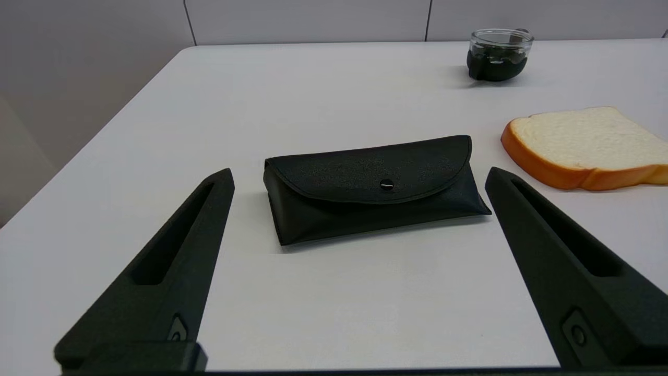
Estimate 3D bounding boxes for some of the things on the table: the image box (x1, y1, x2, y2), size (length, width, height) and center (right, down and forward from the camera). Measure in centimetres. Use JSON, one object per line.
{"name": "black leather glasses case", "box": [264, 135, 491, 245], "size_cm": [16.4, 5.6, 4.1], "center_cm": [3.2, 0.3, 26.1]}

